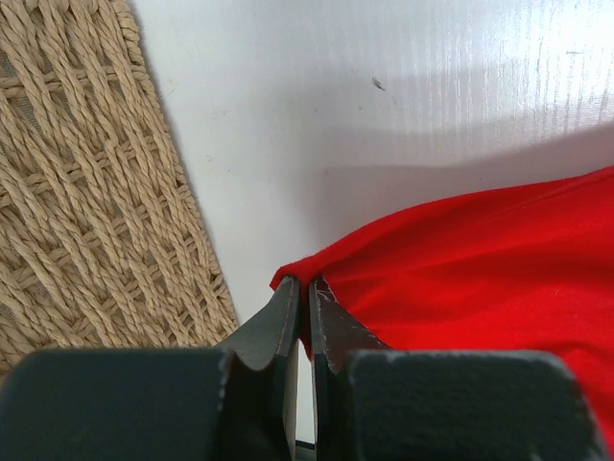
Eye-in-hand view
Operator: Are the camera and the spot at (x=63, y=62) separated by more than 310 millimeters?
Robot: no
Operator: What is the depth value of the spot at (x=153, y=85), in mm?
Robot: 207
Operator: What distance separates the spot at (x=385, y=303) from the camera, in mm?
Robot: 198
